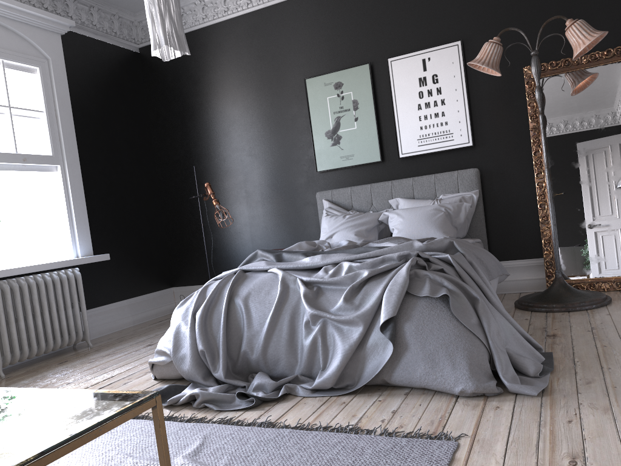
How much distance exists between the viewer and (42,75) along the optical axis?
18.3 ft

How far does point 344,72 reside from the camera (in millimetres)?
5915

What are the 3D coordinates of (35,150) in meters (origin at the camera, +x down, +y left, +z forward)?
(-0.94, 2.78, 5.43)

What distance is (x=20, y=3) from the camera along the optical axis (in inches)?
206

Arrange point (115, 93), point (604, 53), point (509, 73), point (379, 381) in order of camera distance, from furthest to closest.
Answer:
point (115, 93)
point (509, 73)
point (604, 53)
point (379, 381)

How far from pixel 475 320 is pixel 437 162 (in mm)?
2994

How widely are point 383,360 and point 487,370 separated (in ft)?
1.81

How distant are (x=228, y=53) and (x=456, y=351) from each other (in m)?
5.03

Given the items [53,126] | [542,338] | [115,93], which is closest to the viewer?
[542,338]

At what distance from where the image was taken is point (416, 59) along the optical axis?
558 cm

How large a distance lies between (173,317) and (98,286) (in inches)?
107

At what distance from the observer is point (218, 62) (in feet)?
21.7

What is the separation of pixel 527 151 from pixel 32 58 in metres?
5.06

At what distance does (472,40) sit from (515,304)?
266cm

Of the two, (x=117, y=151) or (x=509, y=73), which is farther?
(x=117, y=151)

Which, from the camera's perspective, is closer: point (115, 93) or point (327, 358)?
point (327, 358)

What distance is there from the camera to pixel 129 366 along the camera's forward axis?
440cm

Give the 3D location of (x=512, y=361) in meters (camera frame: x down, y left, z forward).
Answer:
(0.65, -1.12, 2.98)

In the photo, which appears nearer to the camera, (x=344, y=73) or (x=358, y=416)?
(x=358, y=416)

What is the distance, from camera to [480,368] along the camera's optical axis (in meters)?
2.78

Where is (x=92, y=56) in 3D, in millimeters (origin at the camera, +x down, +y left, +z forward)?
(-2215, 2575, 6352)

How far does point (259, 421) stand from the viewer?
110 inches

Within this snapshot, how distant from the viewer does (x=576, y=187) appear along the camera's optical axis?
5020 mm
